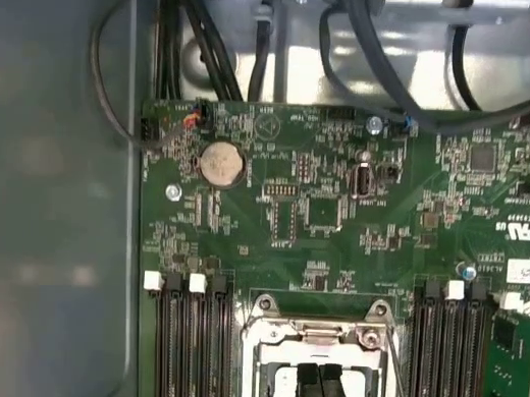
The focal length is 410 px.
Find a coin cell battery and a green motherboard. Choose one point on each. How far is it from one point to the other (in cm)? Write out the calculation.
Coin cell battery: pixel (221, 164), depth: about 18.7 cm
Green motherboard: pixel (321, 211), depth: about 19.4 cm
Offset across the image: about 5.1 cm
Depth offset = 19.4 - 18.7 = 0.7 cm
Distance = sqrt(offset across the image^2 + depth offset^2) = sqrt(5.1^2 + 0.7^2) = 5.1 cm
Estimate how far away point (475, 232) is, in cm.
19.2
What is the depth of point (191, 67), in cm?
20.6
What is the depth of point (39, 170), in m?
0.124
